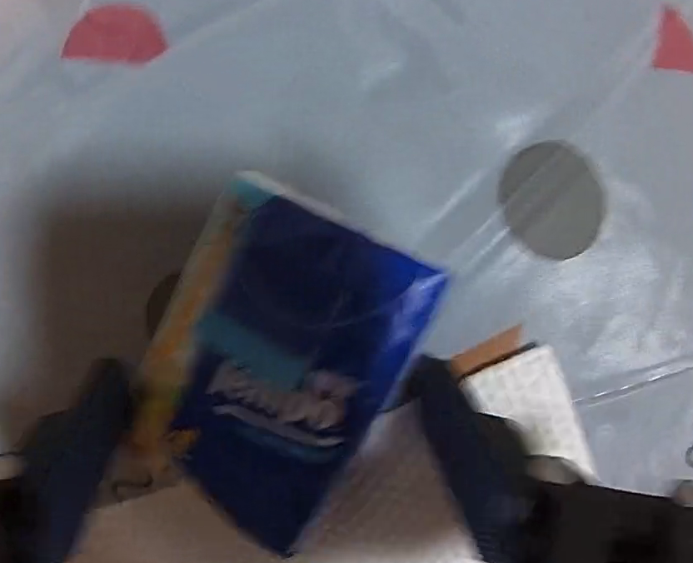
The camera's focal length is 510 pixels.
camera depth of the blue pocket tissue pack @ (x=286, y=363): 102 mm.
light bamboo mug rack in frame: No.
